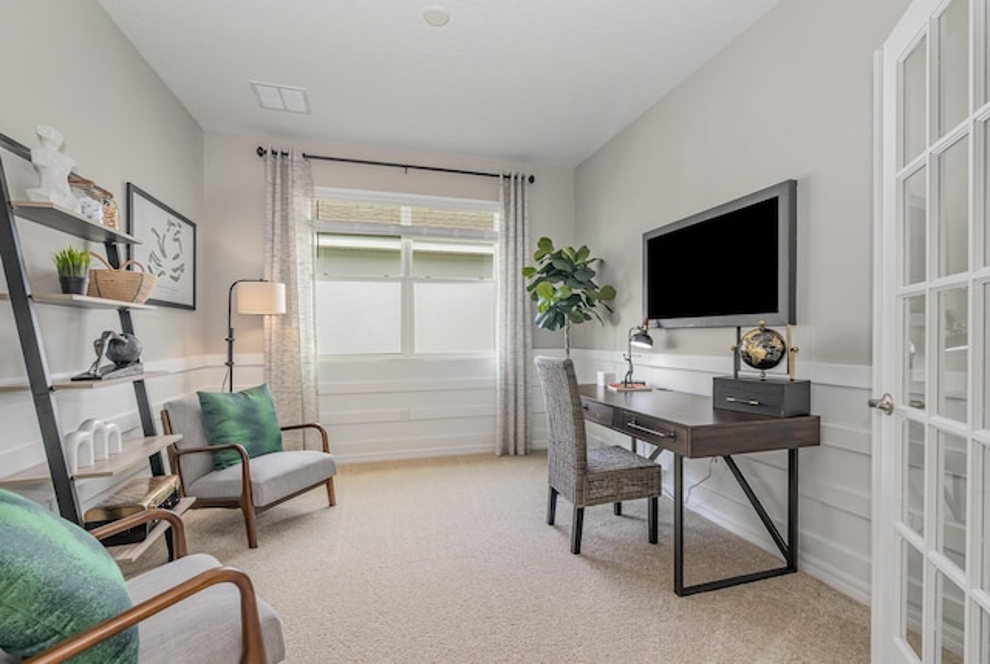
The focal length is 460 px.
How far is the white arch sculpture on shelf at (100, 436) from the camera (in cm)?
192.6
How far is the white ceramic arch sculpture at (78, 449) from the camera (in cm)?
179.3
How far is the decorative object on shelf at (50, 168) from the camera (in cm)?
172.0
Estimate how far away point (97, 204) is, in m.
1.951
